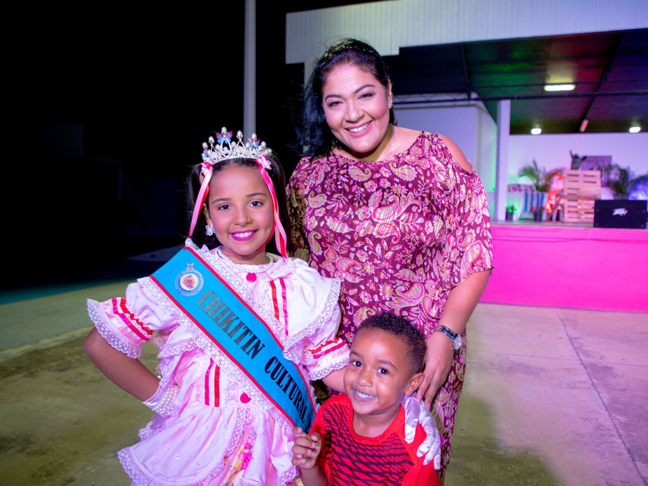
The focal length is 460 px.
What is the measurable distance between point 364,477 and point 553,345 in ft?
11.8

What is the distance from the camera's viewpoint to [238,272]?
50.8 inches

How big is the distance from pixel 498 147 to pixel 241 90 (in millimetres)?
6688

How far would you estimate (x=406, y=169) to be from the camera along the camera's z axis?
139 centimetres

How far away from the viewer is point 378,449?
1.16m

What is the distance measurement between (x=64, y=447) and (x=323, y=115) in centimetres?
223

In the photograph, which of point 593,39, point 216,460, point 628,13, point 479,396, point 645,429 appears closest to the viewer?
point 216,460

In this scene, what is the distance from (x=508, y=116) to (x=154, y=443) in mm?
11938

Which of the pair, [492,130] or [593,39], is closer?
[593,39]

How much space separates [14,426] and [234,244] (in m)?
2.30

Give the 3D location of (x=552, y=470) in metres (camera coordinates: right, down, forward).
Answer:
(1.13, 1.12, 2.26)

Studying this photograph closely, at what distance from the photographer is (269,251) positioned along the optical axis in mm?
1525

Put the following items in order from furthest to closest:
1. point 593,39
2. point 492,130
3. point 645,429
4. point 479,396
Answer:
point 492,130 → point 593,39 → point 479,396 → point 645,429

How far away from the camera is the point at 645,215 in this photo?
5.59 meters

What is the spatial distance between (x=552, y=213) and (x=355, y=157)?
11287mm

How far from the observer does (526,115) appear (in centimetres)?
1419

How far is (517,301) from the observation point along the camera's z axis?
563 cm

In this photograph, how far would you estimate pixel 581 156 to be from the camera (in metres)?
12.8

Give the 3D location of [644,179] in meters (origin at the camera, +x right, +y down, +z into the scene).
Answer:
(8.59, -1.69, 12.18)

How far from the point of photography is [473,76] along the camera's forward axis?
10693 millimetres

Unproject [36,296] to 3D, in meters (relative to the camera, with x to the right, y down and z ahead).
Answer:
(-3.43, 0.64, 5.60)

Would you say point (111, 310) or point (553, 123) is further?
point (553, 123)

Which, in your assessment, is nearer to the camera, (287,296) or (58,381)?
(287,296)
